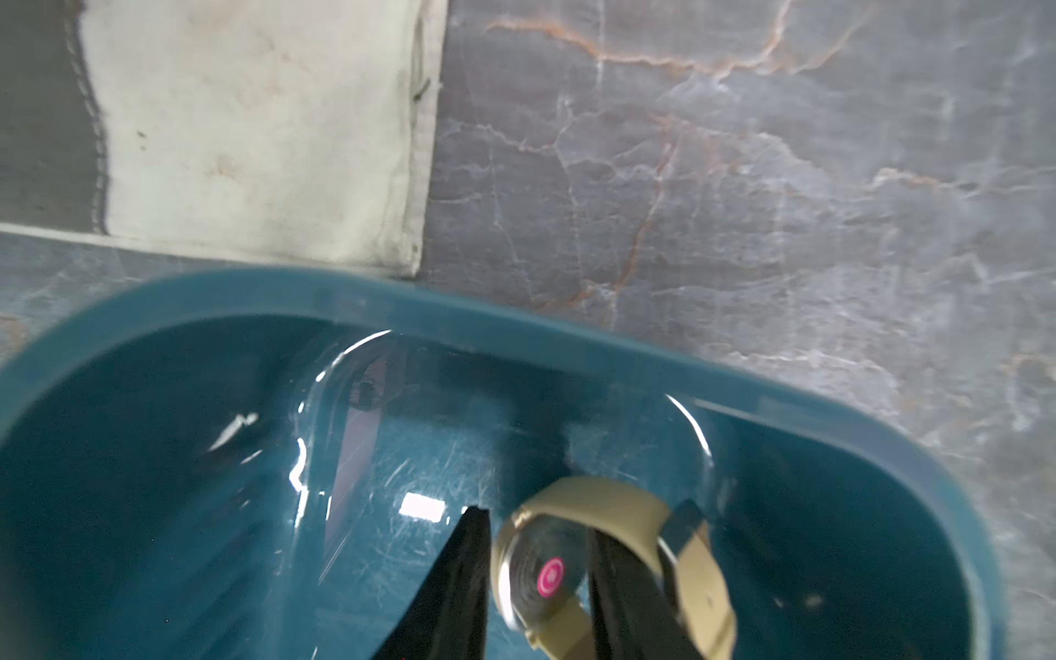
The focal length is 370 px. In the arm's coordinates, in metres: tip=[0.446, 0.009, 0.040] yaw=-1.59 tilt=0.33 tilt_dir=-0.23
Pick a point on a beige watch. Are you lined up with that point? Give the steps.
Beige watch: pixel (599, 497)
Spot straight below the gripper: (533, 521)
Error right in the picture ≈ 0.017 m
Error up in the picture ≈ 0.008 m
Picture right, in the arm's axes = (cos(yaw), sin(yaw)) = (cos(-1.59), sin(-1.59)) = (-0.019, -1.000)
Picture up, in the arm's axes = (-sin(yaw), cos(yaw)) = (1.000, -0.019)
Move = error right * picture right + error up * picture up = 0.017 * (-0.019, -1.000) + 0.008 * (1.000, -0.019) = (0.008, -0.017) m
Target = tip + move = (0.446, 0.009) + (0.008, -0.017) = (0.454, -0.008) m
Length of the move = sqrt(0.008^2 + (-0.017)^2) = 0.019 m
Lined up (within 0.02 m)? 0.019 < 0.02, so yes
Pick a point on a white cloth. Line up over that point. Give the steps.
White cloth: pixel (257, 132)
Spot straight below the gripper: (533, 521)
Error right in the picture ≈ -0.072 m
Error up in the picture ≈ 0.096 m
Picture right, in the arm's axes = (cos(yaw), sin(yaw)) = (cos(-1.59), sin(-1.59)) = (-0.019, -1.000)
Picture up, in the arm's axes = (-sin(yaw), cos(yaw)) = (1.000, -0.019)
Move = error right * picture right + error up * picture up = -0.072 * (-0.019, -1.000) + 0.096 * (1.000, -0.019) = (0.097, 0.070) m
Target = tip + move = (0.446, 0.009) + (0.097, 0.070) = (0.543, 0.079) m
Length of the move = sqrt(0.097^2 + 0.070^2) = 0.120 m
Already lined up (within 0.02 m)? 0.120 >= 0.02, so no
